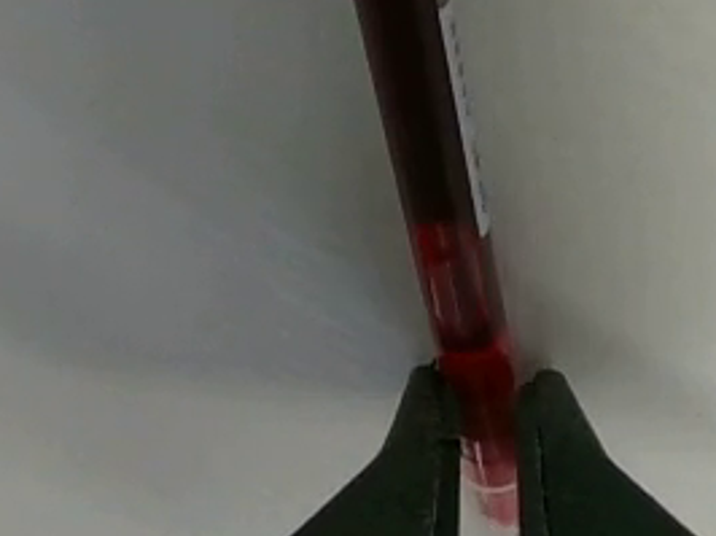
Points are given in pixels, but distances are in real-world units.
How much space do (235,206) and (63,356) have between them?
41 millimetres

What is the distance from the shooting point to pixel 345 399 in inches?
6.16

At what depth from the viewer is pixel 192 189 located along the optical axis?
13.6 cm

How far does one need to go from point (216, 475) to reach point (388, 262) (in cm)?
5.4

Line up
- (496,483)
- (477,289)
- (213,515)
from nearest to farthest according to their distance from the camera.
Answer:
(477,289), (496,483), (213,515)

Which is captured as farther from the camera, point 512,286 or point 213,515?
point 213,515

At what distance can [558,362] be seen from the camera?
0.144 metres

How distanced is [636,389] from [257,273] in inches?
2.14

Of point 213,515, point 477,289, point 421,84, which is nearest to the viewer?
point 421,84

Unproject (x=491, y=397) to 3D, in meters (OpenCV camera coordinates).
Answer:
(0.018, 0.017, 0.139)

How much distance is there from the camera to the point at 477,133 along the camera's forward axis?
12.3 centimetres

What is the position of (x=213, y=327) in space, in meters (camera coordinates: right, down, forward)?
(-0.019, 0.008, 0.151)

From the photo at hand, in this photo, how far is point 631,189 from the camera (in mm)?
124

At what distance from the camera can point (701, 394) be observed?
144mm

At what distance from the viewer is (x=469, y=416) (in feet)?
0.463

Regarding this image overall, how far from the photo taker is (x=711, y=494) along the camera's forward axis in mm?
157

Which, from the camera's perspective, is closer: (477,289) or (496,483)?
(477,289)

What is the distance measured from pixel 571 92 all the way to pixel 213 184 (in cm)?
4.6

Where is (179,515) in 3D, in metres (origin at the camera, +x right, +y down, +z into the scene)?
(-0.029, 0.041, 0.181)

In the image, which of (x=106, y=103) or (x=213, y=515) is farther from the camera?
(x=213, y=515)

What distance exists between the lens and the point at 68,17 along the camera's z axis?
4.84 inches

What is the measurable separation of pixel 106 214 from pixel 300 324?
2.9 centimetres

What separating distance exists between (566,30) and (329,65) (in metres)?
0.027
